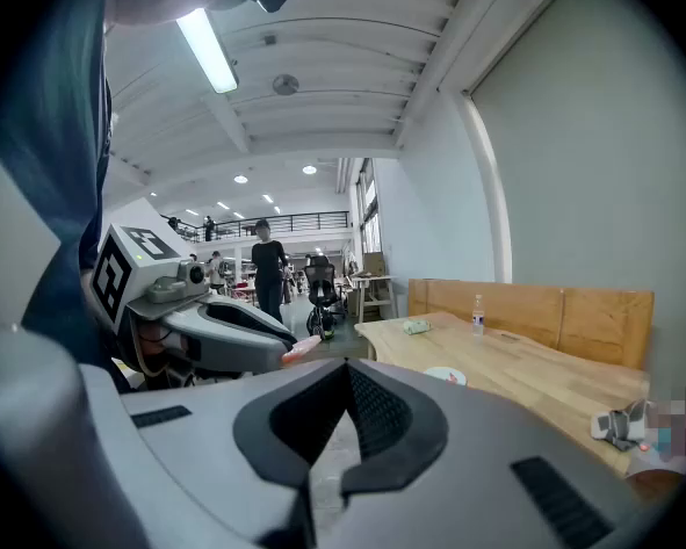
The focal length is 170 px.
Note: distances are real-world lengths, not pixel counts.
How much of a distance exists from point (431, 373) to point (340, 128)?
2.771 metres

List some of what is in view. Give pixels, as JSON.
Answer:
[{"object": "plate", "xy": [442, 376]}]

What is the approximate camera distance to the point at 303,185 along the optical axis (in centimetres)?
446.7

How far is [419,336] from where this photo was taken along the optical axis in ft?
3.142

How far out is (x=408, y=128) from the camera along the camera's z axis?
1722mm

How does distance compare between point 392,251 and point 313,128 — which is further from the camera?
point 392,251

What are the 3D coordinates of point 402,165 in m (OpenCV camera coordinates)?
(0.820, -1.546, 2.161)

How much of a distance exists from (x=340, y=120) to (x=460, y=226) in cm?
197.4

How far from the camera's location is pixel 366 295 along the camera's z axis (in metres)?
2.847

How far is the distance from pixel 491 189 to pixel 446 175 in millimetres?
487

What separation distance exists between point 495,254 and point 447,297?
0.564 m

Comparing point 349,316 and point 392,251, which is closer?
point 392,251

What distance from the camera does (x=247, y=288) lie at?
3287 millimetres

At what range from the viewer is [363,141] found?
2.075 m

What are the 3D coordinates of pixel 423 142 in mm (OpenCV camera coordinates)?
(865, -1465, 1549)

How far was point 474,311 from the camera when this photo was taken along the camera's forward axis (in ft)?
2.739

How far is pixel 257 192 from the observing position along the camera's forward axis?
4.240 metres

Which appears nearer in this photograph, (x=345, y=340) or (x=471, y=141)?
(x=471, y=141)
